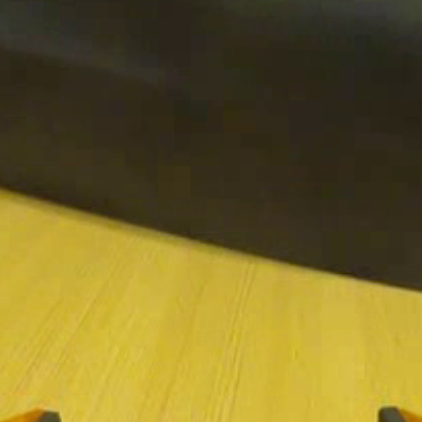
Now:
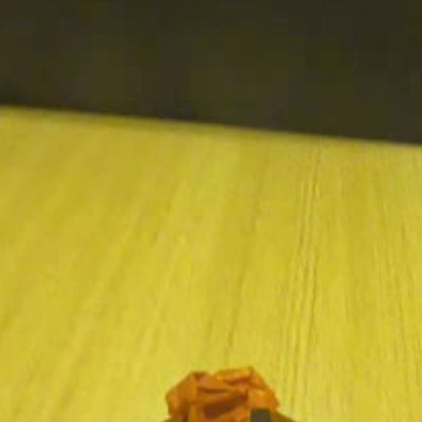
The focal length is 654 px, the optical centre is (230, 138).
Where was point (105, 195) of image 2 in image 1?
[65, 276]
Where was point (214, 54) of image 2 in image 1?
[178, 169]
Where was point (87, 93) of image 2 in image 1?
[59, 184]
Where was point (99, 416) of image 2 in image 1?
out of view
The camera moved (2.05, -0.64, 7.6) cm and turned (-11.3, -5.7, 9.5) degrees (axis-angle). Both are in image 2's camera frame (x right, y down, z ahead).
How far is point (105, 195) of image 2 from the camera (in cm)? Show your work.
In image 1: (65, 276)
Lens distortion: too large to triangulate
Depth ≈ 45.2 cm
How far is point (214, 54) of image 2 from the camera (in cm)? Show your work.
In image 1: (178, 169)
Lens distortion: too large to triangulate
Depth ≈ 51.2 cm
